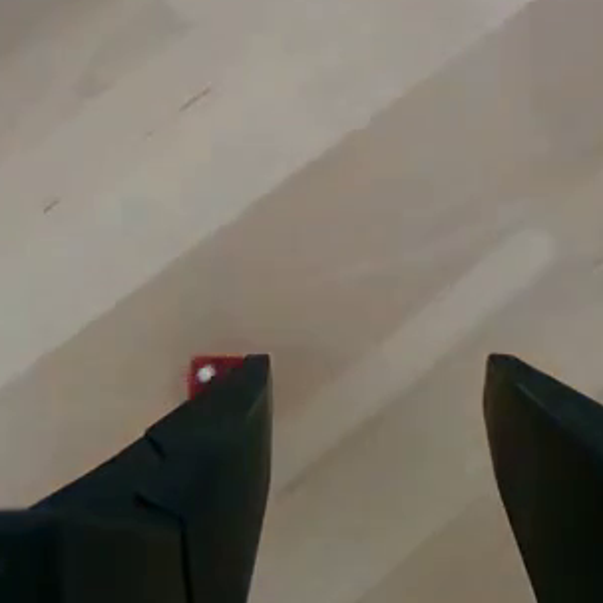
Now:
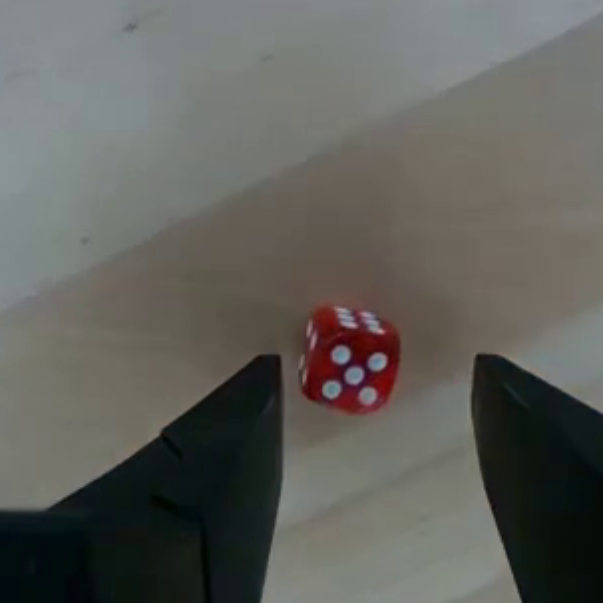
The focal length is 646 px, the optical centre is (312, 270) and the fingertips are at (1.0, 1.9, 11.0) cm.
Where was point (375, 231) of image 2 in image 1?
[231, 297]
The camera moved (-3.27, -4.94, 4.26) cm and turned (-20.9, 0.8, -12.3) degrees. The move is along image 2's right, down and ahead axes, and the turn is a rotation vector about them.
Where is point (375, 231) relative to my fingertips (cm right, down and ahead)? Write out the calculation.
Match in image 1: (231, 297)
Lens distortion: small
Without the rotation = (231, 297) rotated by (20.9, -0.8, 12.3) degrees = (239, 35)
Parallax in y = 35 - 231 = -196 px
Pixels from centre = 35 - 270 = -235 px
Depth = (focal length * move down - pixels from centre * move ahead) / parallax = (646 * (-4.94) - (-235) * 4.26) / (-196) = (-3191.24 - (-1001.1)) / (-196) = -2190.14 / (-196) = 11.2 cm
Right of the camera = (x - centre x) * depth / focal length = (375 - 312) * 11.2 / 646 = 1.1 cm
Down from the camera = (y - centre y) * depth / focal length = (231 - 270) * 11.2 / 646 = -0.7 cm
From the fingertips = (right, down, depth) - fingertips = (1.1, -0.7, 11.2) - (1.0, 1.9, 11.0) = (0.1, -2.6, 0.2) cm
Between the fingers? no
